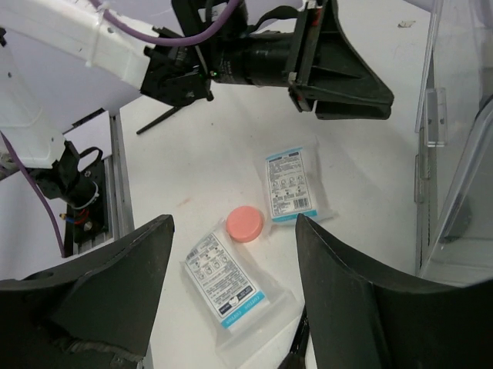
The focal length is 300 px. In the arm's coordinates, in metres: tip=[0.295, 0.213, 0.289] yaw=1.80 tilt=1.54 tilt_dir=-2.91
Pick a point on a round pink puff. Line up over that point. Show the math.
Round pink puff: pixel (245, 221)
Where the gripper would land: (311, 335)
Error right in the image ~ -0.077 m
Error up in the image ~ 0.161 m
Image right, in the arm's axes = (cos(yaw), sin(yaw)) = (cos(1.80), sin(1.80)) = (-0.227, 0.974)
Image up, in the arm's axes = (-sin(yaw), cos(yaw)) = (-0.974, -0.227)
Move = error right * image right + error up * image up = -0.077 * (-0.227, 0.974) + 0.161 * (-0.974, -0.227) = (-0.139, -0.112) m
Goal = tip + move = (0.295, 0.213) + (-0.139, -0.112) = (0.156, 0.101) m
Length of the move = sqrt((-0.139)**2 + (-0.112)**2) = 0.179 m
Lined up before the move (within 0.02 m)? 0.179 >= 0.02, so no
